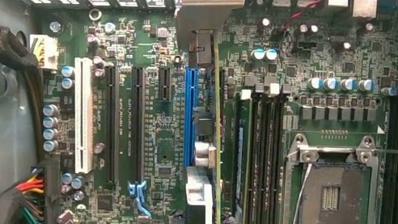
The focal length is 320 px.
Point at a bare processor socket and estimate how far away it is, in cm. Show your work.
Position in the image: (329, 201)
Edge pixels: (283, 193), (377, 197)
Span in the image = √((377 − 283)² + (197 − 193)²) = 94 px
Physical span ≈ 7.8 cm
Distance from the camera = focal length × physical span / span in the image = 320 × 7.8 / 94 = 26.6 cm
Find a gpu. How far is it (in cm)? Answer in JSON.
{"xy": [200, 212], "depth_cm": 13.1}
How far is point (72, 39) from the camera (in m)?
0.243
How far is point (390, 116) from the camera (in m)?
0.252
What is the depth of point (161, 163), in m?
0.254
